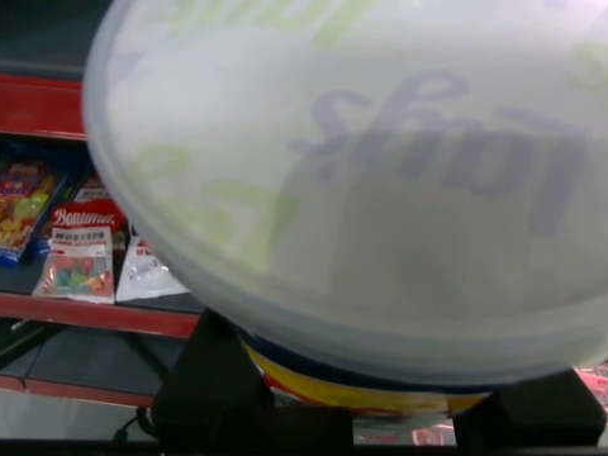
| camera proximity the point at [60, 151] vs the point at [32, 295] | The point at [32, 295]. |
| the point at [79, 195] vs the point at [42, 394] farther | The point at [42, 394]. |
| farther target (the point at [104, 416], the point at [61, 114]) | The point at [104, 416]. |
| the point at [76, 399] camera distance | 1038 millimetres. |
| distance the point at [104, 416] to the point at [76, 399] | 84 millimetres. |
